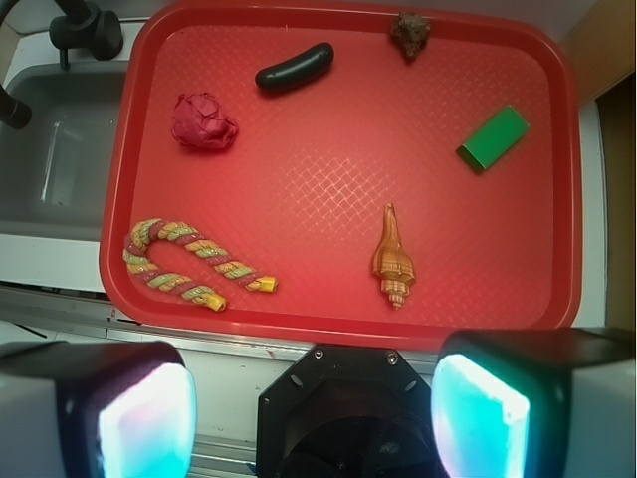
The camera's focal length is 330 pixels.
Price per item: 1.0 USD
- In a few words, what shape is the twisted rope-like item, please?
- A curved hook shape
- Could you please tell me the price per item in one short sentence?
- The price per item is 1.0 USD.
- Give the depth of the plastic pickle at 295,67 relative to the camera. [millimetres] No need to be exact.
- Approx. 277 mm.
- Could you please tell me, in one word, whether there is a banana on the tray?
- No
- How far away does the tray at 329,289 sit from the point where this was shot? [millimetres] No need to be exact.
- Approx. 279 mm.
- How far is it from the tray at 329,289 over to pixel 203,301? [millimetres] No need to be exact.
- Approx. 105 mm.
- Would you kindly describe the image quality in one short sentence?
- The image is slightly soft and grainy, but the objects are easy to make out.
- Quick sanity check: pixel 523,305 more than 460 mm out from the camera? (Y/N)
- N.
